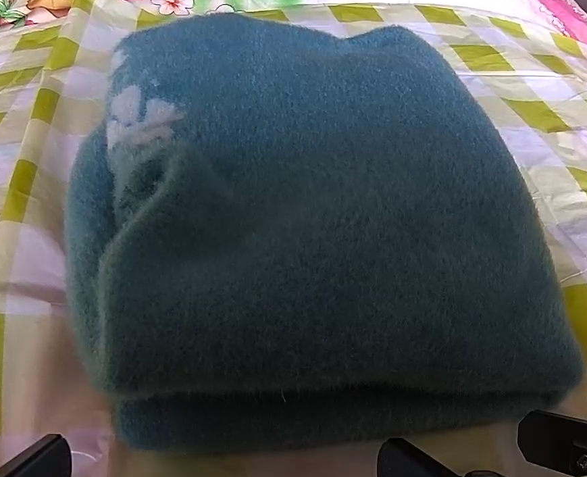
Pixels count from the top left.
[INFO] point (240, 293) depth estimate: 135 mm
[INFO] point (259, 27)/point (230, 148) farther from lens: point (259, 27)
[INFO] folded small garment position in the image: (314, 234)
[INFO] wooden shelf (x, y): not found
